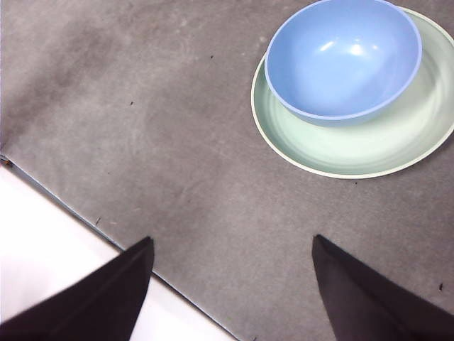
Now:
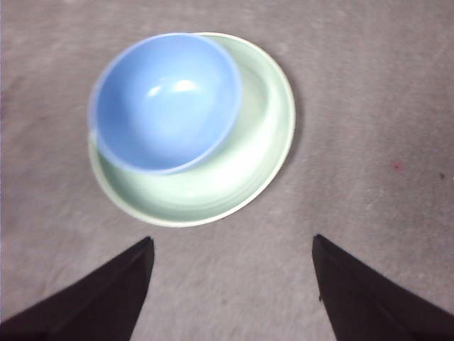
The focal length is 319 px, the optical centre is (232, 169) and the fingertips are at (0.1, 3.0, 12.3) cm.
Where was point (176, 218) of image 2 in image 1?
[310, 166]
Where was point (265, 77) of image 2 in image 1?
[440, 60]
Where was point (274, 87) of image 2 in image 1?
[447, 71]
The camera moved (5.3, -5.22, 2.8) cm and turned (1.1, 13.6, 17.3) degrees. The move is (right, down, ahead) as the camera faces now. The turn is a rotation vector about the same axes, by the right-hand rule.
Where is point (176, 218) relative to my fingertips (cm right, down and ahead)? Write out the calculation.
Match in image 1: (310, 166)
Lens distortion: small
With the camera's turn undone = (310, 166) rotated by (-1.1, -13.6, -17.3) degrees = (231, 161)
Shift in y = 161 - 218 = -57 px
Pixels from centre = 161 - 169 = -8 px
Depth = (focal length * move down - pixels from centre * move ahead) / shift = (319 * (-5.22) - (-8) * 2.8) / (-57) = (-1665.18 - (-22.4)) / (-57) = -1642.78 / (-57) = 28.8 cm
Right of the camera = (x - centre x) * depth / focal length = (176 - 232) * 28.8 / 319 = -5.1 cm
Down from the camera = (y - centre y) * depth / focal length = (218 - 169) * 28.8 / 319 = 4.4 cm
From the fingertips = (right, down, depth) - fingertips = (-5.1, 4.4, 28.8) - (0.1, 3.0, 12.3) = (-5.2, 1.4, 16.5) cm
Would the fingertips close on that exact spot? no
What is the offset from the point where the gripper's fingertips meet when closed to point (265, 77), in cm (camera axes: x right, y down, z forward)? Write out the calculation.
Match in image 1: (440, 60)
Lens distortion: small
With the camera's turn undone = (440, 60) rotated by (-1.1, -13.6, -17.3) degrees = (310, 37)
Shift in x = 310 - 265 = 45 px
Pixels from centre = 310 - 232 = 78 px
Depth = (focal length * move right - pixels from centre * move ahead) / shift = (319 * 5.3 - 78 * 2.8) / 45 = (1690.7 - 218.4) / 45 = 1472.3 / 45 = 32.7 cm
Right of the camera = (x - centre x) * depth / focal length = (265 - 232) * 32.7 / 319 = 3.4 cm
Down from the camera = (y - centre y) * depth / focal length = (77 - 169) * 32.7 / 319 = -9.4 cm
From the fingertips = (right, down, depth) - fingertips = (3.4, -9.4, 32.7) - (0.1, 3.0, 12.3) = (3.3, -12.4, 20.4) cm
Would the fingertips close on that exact spot? no
